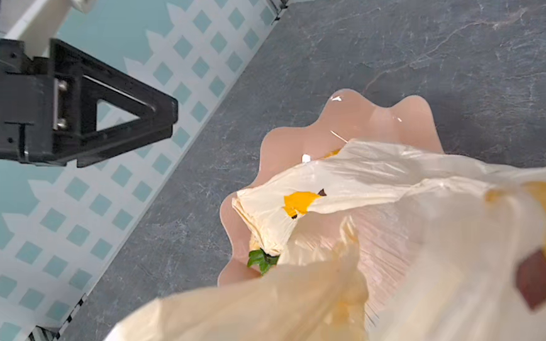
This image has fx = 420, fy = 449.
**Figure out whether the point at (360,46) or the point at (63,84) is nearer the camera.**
Out of the point at (63,84) and the point at (360,46), closest to the camera is the point at (63,84).

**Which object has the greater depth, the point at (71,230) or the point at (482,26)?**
Comparing the point at (71,230) with the point at (482,26), the object at greater depth is the point at (71,230).

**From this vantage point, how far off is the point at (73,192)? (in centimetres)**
The distance between the lens and the point at (73,192) is 70.2 centimeters.

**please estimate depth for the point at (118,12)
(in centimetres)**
The picture puts the point at (118,12) at a depth of 69.4 centimeters.

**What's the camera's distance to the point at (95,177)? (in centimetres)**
The estimated depth of the point at (95,177) from the camera is 72.0 centimeters.

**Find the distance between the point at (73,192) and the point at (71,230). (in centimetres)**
Straight-line distance, the point at (73,192) to the point at (71,230): 6.3 centimeters.

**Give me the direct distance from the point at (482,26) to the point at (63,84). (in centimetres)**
The straight-line distance between the point at (482,26) and the point at (63,84) is 44.8 centimeters.

